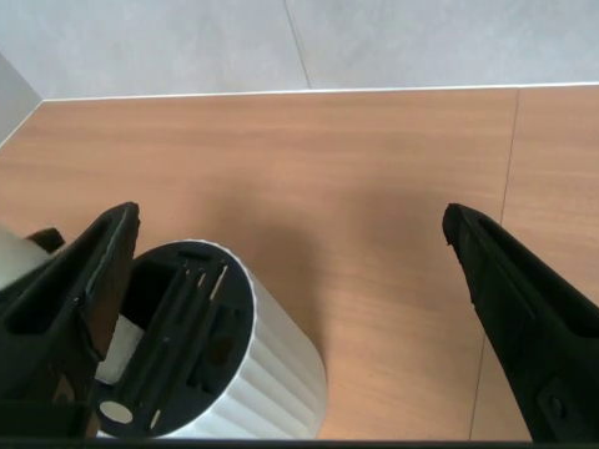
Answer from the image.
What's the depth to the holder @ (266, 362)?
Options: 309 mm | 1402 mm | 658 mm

309 mm

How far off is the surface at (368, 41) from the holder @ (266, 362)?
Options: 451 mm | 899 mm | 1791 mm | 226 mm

451 mm

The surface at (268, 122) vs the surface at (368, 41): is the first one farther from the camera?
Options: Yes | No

Yes

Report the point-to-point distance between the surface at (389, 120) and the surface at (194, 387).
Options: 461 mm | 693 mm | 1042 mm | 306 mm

461 mm

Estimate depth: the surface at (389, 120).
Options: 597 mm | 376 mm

597 mm

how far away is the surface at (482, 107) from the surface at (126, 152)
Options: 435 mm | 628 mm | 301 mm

628 mm

